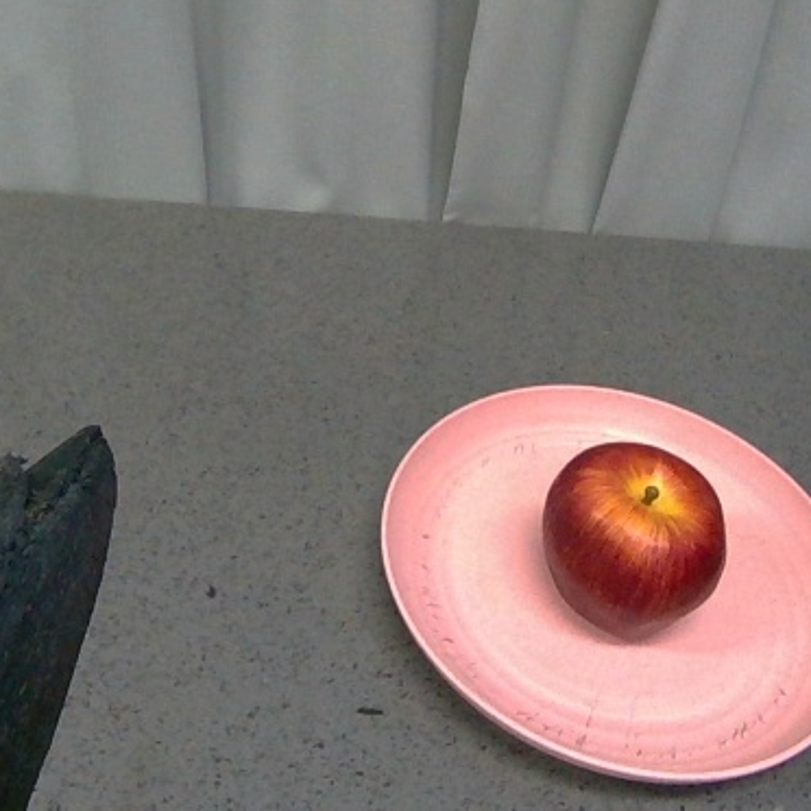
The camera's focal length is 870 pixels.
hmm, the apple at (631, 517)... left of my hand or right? Right
